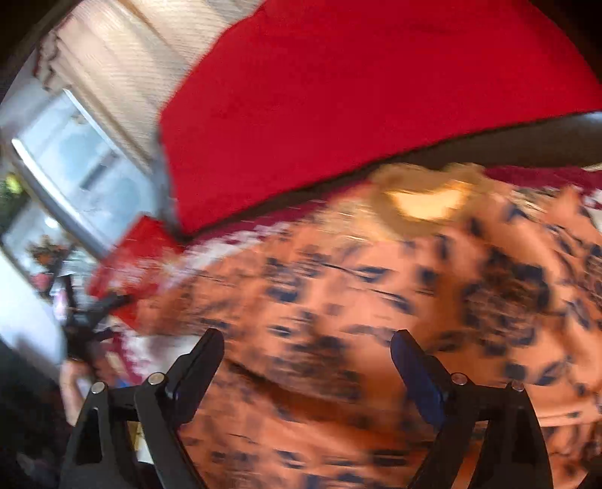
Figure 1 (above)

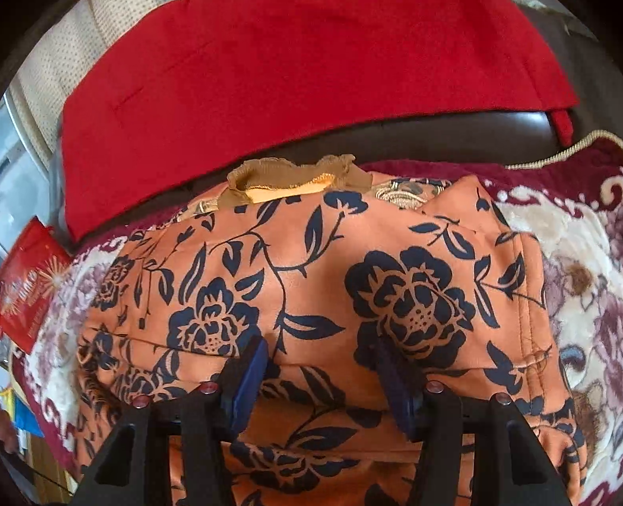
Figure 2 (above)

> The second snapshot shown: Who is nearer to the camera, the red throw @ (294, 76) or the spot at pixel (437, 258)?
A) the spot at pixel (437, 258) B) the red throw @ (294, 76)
A)
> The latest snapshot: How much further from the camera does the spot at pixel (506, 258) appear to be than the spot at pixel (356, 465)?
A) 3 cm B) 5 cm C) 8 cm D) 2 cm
A)
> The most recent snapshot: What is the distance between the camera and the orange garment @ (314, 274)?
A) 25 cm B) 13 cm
B)
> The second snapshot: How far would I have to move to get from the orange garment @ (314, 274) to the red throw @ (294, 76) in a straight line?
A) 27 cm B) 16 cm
A)
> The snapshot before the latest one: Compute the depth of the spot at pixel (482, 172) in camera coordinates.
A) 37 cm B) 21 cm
B)
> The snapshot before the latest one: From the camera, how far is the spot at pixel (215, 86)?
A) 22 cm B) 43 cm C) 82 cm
B)
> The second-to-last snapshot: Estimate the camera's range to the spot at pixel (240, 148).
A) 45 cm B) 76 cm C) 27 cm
A)
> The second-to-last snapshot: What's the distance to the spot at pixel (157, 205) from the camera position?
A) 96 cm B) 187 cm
A)
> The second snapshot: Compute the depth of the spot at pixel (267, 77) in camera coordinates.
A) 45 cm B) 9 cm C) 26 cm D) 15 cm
C)
